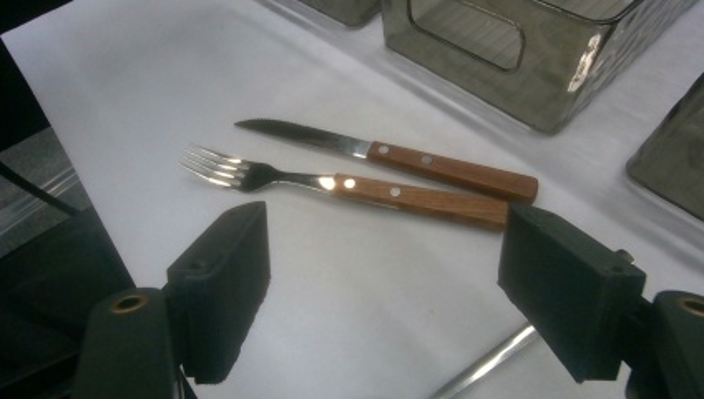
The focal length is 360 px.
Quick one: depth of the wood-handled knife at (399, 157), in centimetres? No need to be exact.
Looks like 22 cm.

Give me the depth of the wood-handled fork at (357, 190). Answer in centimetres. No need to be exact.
21 cm, roughly.

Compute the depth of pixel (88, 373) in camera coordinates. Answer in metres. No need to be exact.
I'd say 0.05 m.

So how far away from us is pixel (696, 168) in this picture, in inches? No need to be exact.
Estimated at 6 in.

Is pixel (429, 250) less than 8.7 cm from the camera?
Nope

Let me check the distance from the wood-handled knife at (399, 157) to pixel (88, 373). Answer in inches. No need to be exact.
Around 7 in.

